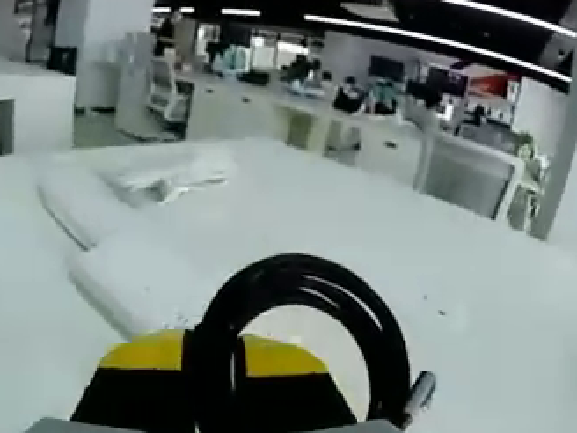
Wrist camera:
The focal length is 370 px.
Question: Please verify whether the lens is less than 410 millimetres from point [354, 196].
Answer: no

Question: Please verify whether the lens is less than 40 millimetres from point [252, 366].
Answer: no

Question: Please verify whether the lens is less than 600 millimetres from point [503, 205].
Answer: no

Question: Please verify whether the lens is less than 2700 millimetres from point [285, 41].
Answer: no

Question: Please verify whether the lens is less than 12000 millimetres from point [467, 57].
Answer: yes

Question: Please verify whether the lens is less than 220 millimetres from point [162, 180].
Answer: no

